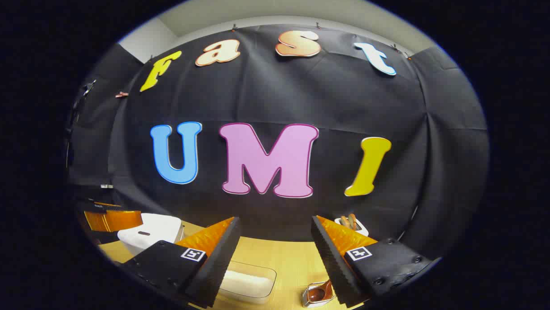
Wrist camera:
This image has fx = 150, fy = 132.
- Camera-to-pixel (227, 56) range in millimetres?
= 453
- Pixel (377, 104) from pixel (227, 56), distance in millimetres?
= 660
- How far is pixel (193, 72) from me, looking through this camera in millimetres?
= 465
- What depth does the camera see pixel (326, 90) at in millimetres?
= 451
- Is pixel (377, 104) more than 1000 millimetres from where the picture was taken?
= no
- How far is pixel (214, 63) from where the picture was taken in millimetres?
= 457
- How far does the camera sit from pixel (375, 170) in millimetres?
= 502
